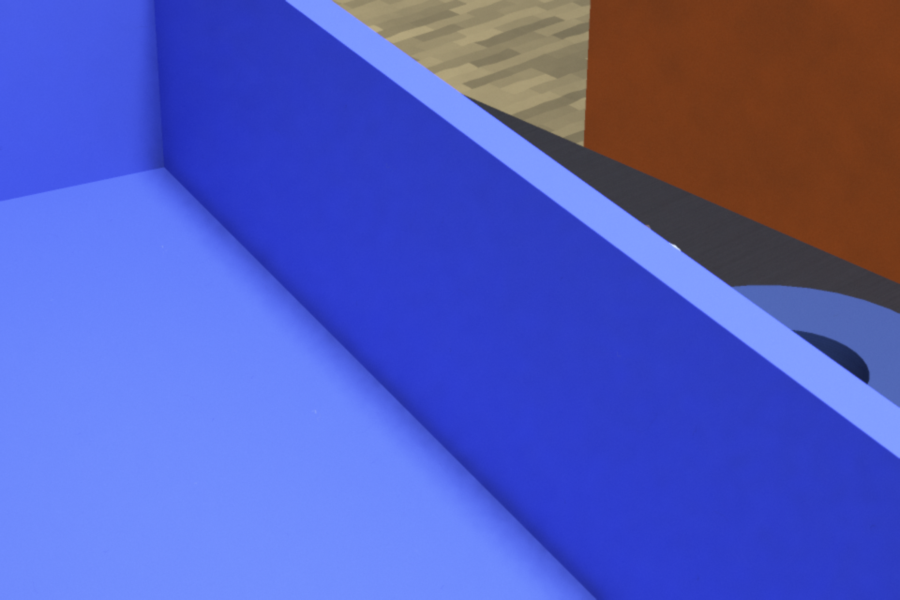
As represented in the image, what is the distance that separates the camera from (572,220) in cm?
35.3

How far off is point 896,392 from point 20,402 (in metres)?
0.18

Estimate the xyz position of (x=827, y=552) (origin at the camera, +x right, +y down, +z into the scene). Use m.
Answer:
(0.056, 0.038, 0.307)

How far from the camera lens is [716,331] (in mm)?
320

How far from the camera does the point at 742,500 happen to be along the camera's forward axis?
1.066ft

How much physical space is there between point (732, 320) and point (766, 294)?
0.418ft

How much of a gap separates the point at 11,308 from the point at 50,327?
0.043 ft

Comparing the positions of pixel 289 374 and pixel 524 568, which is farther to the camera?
pixel 289 374

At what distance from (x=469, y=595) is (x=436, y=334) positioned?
5.9 cm

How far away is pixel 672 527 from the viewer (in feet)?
1.14

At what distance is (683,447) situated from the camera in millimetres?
337

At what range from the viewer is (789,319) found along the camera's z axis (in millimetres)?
436

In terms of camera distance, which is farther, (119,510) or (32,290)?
(32,290)

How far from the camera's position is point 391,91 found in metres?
0.41

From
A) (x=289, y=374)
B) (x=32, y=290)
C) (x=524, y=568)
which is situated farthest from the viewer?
(x=32, y=290)

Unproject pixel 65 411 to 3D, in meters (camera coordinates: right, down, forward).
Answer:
(-0.080, 0.023, 0.431)

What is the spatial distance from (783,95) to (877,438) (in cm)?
55.4

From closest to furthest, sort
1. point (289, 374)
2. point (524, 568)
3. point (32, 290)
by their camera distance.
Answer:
point (524, 568) < point (289, 374) < point (32, 290)

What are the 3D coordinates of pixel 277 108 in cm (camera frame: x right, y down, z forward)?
(-3.8, -4.2, 45.8)

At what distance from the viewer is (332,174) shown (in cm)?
44.0

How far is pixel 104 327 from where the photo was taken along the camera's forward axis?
18.19 inches

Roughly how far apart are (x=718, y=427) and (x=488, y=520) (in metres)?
0.08

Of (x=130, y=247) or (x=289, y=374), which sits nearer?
(x=289, y=374)
